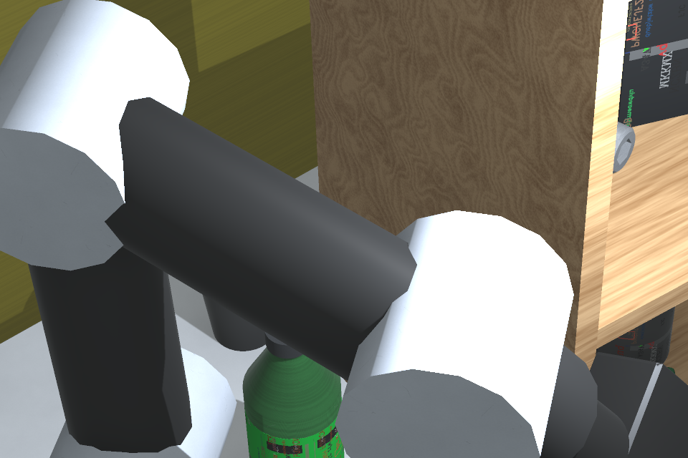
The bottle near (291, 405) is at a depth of 1.3 m.
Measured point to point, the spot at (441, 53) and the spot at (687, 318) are 0.4 m apart.
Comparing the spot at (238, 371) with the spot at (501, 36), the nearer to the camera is the spot at (501, 36).
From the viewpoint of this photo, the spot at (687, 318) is 1.5 m away.
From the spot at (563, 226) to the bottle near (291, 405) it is 0.3 m.
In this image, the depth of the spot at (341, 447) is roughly 1.3 m.
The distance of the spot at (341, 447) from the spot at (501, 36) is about 0.4 m.
